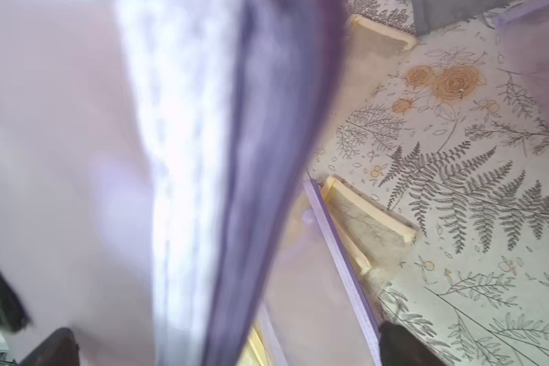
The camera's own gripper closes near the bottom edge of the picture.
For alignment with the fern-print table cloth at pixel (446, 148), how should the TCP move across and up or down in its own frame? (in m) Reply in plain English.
The gripper should go 0.224 m to the right and 0.061 m down.

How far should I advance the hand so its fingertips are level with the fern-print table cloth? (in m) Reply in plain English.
Looks like 0.256 m.

